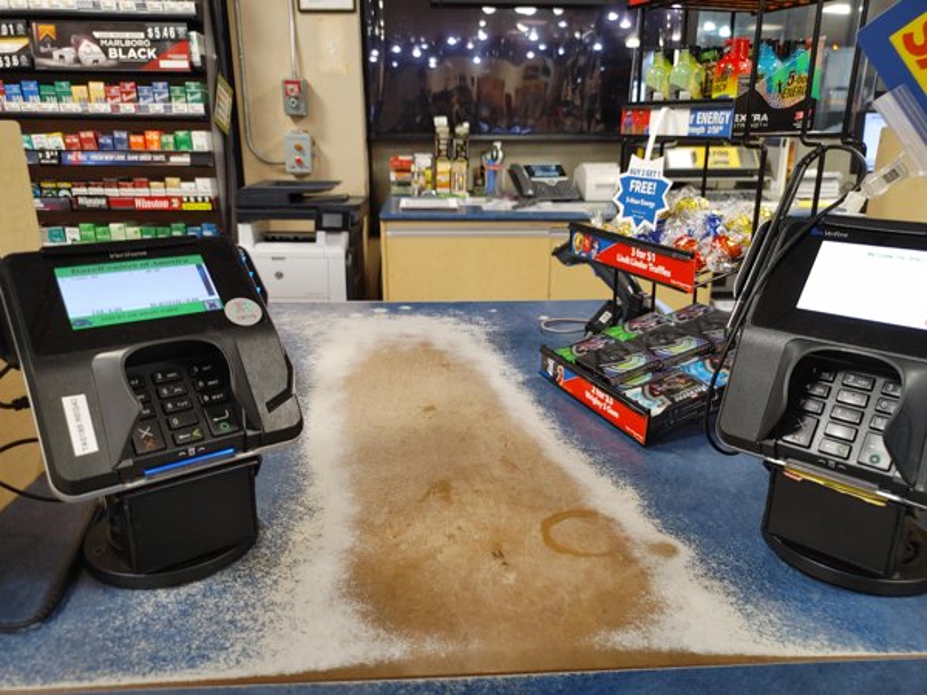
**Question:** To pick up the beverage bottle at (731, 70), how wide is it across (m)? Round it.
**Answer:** 0.04 m

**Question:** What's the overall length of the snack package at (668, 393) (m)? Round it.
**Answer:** 0.09 m

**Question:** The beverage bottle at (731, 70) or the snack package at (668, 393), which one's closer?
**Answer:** the snack package

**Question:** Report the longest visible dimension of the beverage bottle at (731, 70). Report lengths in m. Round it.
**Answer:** 0.09 m

